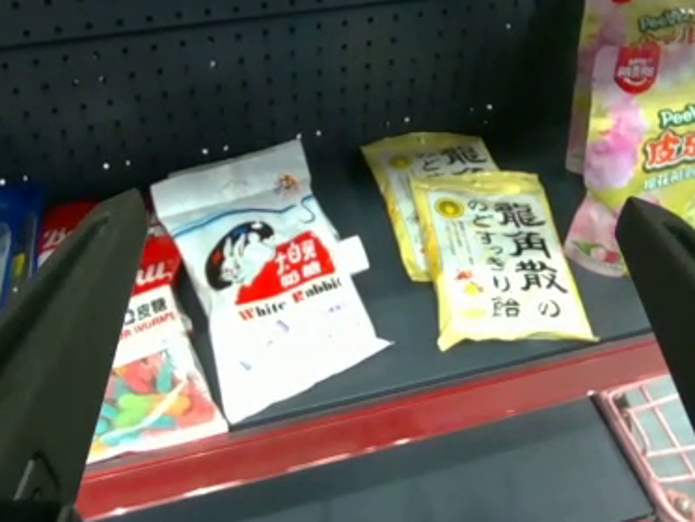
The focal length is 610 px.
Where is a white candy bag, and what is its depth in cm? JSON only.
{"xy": [239, 213], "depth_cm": 52.3}
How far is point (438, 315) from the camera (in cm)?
51.0
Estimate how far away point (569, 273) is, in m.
0.536
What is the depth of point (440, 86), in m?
0.626
